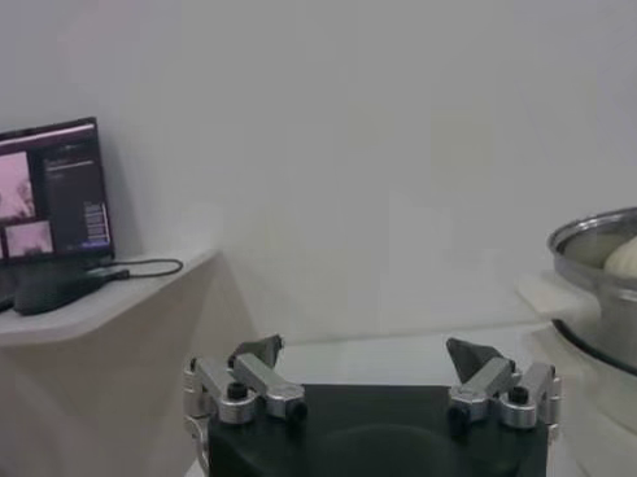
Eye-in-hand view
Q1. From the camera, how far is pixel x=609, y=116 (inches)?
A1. 24.5

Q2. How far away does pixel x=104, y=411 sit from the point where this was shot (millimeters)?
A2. 922

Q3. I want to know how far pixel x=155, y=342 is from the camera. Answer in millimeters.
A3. 865

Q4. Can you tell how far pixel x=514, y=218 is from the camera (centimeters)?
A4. 67.7

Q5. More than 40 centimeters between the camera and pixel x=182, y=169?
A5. yes

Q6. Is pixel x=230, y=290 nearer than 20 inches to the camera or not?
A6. no

